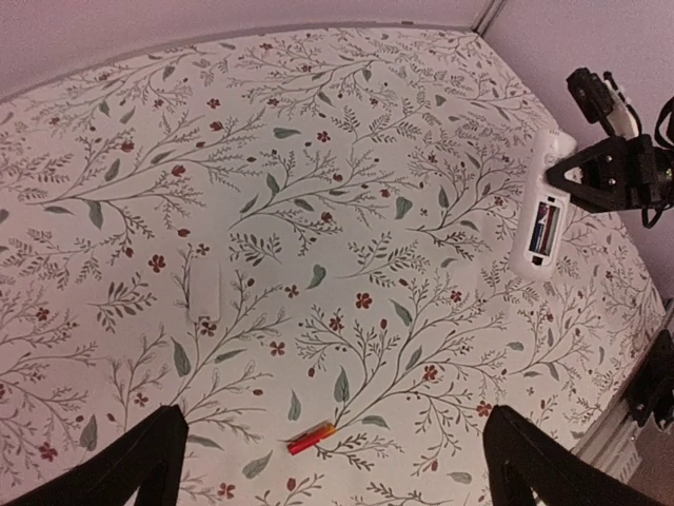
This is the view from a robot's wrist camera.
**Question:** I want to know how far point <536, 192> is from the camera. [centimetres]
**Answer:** 28.4

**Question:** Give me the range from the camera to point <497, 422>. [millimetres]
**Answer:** 88

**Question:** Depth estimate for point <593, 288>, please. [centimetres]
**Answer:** 42.7

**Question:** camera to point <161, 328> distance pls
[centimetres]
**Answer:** 28.3

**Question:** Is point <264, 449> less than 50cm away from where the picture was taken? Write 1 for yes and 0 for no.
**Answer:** 1

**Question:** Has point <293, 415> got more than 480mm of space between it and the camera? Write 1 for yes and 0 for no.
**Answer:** 0

